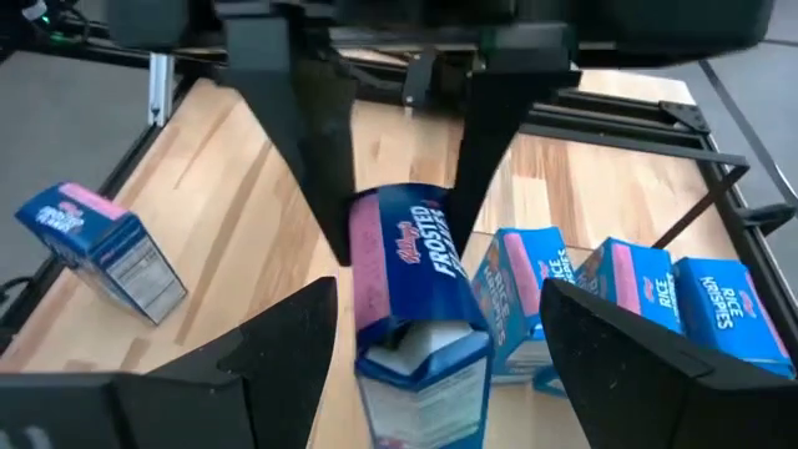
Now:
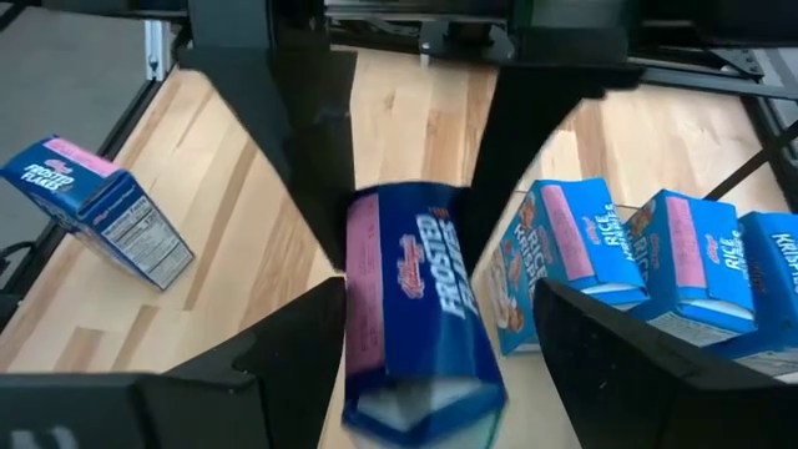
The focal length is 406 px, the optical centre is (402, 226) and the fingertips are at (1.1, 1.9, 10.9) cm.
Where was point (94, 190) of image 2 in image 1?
[103, 231]
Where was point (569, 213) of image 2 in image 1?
[526, 258]
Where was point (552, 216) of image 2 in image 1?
[513, 260]
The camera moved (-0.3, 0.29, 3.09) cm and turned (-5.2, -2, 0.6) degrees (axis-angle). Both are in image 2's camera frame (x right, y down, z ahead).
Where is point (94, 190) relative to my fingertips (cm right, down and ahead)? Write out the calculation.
In image 1: (103, 231)
Lens distortion: small
With the camera's turn undone = (103, 231) rotated by (5.2, 2, -0.6) degrees = (123, 197)
Disparity in x = 123 - 94 = 29 px
Pixels from centre = 123 - 402 = -279 px
Depth = (focal length * move right - pixels from centre * move ahead) / disparity = (406 * (-0.3) - (-279) * 3.09) / 29 = (-121.8 - (-862.11)) / 29 = 740.31 / 29 = 25.5 cm
Right of the camera ~ -19.6 cm
Down from the camera ~ -2.3 cm
Offset = (right, down, depth) - fingertips = (-19.6, -2.3, 25.5) - (1.1, 1.9, 10.9) = (-20.7, -4.2, 14.6) cm
Would the fingertips close on that exact spot? no
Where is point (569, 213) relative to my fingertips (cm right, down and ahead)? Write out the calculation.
In image 1: (526, 258)
Lens distortion: small
With the camera's turn undone = (526, 258) rotated by (5.2, 2, -0.6) degrees = (541, 220)
Disparity in x = 541 - 569 = -28 px
Pixels from centre = 541 - 402 = 139 px
Depth = (focal length * move right - pixels from centre * move ahead) / disparity = (406 * (-0.3) - 139 * 3.09) / (-28) = (-121.8 - 429.51) / (-28) = -551.31 / (-28) = 19.7 cm
Right of the camera = (x - centre x) * depth / focal length = (569 - 402) * 19.7 / 406 = 8.1 cm
Down from the camera = (y - centre y) * depth / focal length = (213 - 226) * 19.7 / 406 = -0.6 cm
Offset = (right, down, depth) - fingertips = (8.1, -0.6, 19.7) - (1.1, 1.9, 10.9) = (7.0, -2.5, 8.8) cm
Would the fingertips close on that exact spot? no
